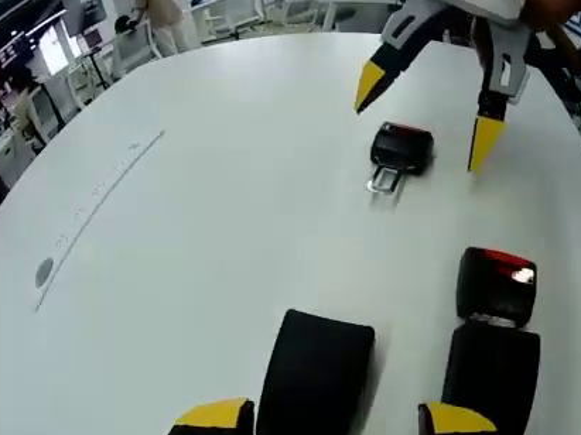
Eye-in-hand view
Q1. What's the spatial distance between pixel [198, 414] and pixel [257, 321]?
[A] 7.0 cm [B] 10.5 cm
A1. [B]

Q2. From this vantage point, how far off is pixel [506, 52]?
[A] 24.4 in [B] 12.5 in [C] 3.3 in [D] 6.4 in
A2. [D]

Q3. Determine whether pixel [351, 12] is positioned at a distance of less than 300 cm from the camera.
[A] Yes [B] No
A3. [A]

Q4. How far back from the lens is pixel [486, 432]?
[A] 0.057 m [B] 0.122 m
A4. [A]

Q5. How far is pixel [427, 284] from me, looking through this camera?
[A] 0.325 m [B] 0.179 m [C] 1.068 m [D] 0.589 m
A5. [B]

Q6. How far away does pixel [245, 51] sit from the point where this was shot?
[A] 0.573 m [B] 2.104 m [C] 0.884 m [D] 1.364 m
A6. [A]

